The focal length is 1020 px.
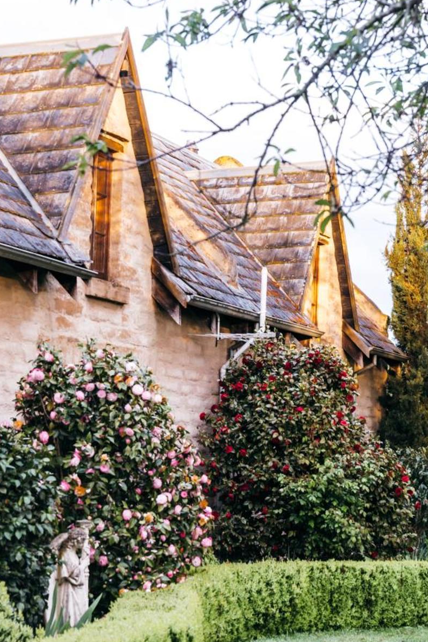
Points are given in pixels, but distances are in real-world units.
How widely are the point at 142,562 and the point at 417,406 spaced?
35.7 feet

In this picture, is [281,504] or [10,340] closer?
[10,340]

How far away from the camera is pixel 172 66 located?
4.92m

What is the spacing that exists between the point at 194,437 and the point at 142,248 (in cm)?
289

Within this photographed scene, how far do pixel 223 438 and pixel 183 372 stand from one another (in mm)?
1073

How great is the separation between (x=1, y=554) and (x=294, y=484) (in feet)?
17.9

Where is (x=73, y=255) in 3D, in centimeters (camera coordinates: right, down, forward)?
(-147, -69, 1080)

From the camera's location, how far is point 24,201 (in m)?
11.0

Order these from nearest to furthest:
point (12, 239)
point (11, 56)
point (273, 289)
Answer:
point (12, 239), point (11, 56), point (273, 289)

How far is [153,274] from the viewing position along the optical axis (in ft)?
42.8

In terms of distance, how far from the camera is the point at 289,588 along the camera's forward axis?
12450mm

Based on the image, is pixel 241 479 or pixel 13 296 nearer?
pixel 13 296

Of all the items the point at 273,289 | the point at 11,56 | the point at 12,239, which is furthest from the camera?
the point at 273,289

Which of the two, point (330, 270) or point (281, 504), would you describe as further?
point (330, 270)

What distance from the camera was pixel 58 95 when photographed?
1209cm

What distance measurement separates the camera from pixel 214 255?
1562 centimetres

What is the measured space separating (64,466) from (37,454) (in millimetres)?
759

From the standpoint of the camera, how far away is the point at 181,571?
10.7 m

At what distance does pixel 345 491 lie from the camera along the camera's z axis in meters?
13.6

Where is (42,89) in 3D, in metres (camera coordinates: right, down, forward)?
(-2.05, -2.78, 12.25)

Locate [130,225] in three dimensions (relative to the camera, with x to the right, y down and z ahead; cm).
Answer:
(-103, -117, 1257)

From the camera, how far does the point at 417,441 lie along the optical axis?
19.8 m

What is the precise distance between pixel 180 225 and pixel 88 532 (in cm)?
706
